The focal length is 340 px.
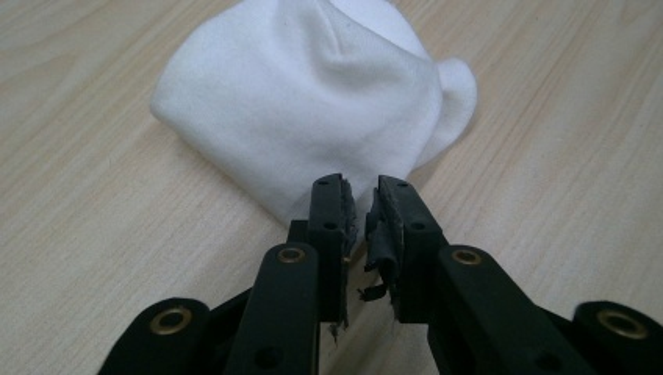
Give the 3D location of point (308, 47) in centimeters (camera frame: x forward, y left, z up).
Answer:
(9.5, 0.6, 3.9)

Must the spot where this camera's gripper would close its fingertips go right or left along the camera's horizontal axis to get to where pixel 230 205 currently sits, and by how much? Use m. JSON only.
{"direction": "left", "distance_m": 0.045}

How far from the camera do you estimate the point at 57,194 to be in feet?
0.39

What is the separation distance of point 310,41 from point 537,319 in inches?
3.28

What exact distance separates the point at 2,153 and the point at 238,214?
92mm

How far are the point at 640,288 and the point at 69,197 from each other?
19.5 centimetres

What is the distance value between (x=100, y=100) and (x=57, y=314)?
0.08 metres

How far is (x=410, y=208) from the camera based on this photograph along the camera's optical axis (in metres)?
0.08

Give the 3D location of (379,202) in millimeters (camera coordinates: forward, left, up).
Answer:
(94, -13, -4)

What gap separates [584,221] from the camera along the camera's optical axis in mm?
117

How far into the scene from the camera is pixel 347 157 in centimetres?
9.5

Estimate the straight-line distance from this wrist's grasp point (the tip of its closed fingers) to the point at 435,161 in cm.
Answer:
3.5

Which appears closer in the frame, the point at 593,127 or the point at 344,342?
the point at 344,342

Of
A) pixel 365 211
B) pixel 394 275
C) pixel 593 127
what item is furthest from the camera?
pixel 593 127

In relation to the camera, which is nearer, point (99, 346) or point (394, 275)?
point (394, 275)

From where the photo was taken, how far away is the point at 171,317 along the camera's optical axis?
5.8 centimetres

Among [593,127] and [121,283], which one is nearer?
[121,283]

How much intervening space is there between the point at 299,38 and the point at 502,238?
0.09 metres

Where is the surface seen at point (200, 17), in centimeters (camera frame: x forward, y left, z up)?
(14.7, 5.7, 7.4)

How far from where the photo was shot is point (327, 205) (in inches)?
3.17

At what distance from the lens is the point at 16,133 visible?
127mm

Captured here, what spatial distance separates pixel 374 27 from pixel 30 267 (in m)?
0.14

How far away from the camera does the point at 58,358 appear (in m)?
0.10

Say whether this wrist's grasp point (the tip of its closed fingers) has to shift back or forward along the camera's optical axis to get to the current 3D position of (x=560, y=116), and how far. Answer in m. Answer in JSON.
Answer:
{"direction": "forward", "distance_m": 0.018}

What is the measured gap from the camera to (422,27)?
0.15 metres

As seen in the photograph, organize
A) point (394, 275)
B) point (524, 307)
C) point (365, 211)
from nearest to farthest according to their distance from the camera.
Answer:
point (524, 307) → point (394, 275) → point (365, 211)

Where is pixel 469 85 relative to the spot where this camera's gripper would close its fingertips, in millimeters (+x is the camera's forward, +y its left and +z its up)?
(12, -42, 46)
